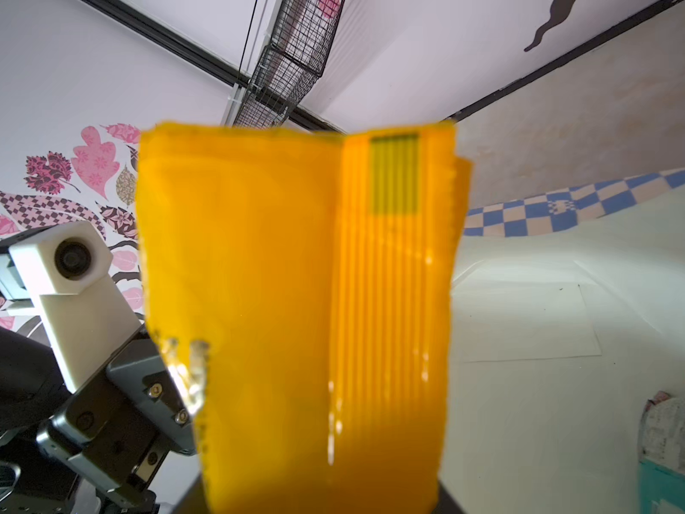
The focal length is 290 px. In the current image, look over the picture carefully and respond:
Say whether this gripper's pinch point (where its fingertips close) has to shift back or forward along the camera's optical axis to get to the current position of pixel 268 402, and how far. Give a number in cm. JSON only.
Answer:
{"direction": "back", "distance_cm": 4.1}

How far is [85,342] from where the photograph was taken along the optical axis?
152mm

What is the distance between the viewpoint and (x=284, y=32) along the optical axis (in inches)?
21.56

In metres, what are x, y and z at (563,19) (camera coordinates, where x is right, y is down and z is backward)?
(0.329, -0.335, -0.453)

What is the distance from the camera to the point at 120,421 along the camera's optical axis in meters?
0.147

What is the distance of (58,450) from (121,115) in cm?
70.9

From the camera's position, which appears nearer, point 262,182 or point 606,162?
point 262,182

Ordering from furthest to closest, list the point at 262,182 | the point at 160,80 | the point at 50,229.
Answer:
the point at 160,80
the point at 50,229
the point at 262,182

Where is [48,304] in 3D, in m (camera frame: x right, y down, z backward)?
(-0.151, 0.023, -0.134)

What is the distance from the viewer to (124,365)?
0.142 metres

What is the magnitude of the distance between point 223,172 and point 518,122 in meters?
0.587

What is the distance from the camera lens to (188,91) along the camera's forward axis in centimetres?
66.3

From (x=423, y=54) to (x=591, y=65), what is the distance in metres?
0.259

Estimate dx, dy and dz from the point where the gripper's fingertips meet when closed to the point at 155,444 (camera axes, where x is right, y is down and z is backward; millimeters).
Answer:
(-96, 54, -63)

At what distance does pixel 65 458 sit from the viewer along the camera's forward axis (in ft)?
0.436

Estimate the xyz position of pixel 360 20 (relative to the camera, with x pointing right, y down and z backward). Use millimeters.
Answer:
(32, -413, -524)

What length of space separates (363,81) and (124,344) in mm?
676

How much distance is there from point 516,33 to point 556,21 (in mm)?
50

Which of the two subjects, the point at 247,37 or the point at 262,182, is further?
the point at 247,37

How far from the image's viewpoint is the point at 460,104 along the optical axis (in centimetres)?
64.6

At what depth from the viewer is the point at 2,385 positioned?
16.2cm

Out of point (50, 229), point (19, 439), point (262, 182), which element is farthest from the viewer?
point (19, 439)

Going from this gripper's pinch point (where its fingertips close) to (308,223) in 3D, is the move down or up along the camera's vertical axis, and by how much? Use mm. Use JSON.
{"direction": "up", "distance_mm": 52}

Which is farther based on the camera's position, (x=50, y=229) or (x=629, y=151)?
(x=629, y=151)

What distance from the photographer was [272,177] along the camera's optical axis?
0.050 meters

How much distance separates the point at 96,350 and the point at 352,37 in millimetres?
633

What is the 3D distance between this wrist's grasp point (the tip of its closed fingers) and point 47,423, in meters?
0.142
